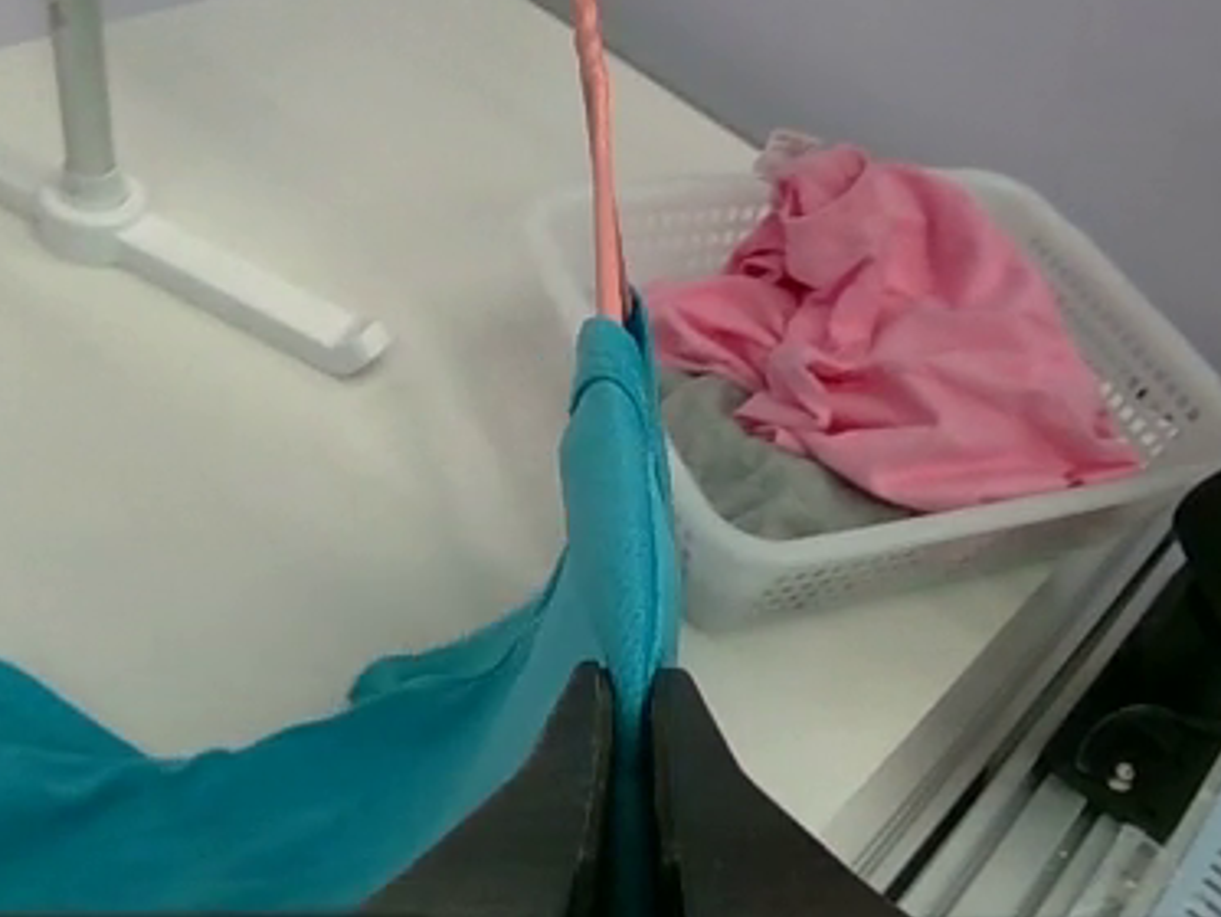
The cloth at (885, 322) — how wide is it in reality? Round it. 21 cm.
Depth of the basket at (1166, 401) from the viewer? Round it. 71 cm.
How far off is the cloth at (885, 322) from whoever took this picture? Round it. 65 cm.
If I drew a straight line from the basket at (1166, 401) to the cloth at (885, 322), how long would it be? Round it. 18 cm.
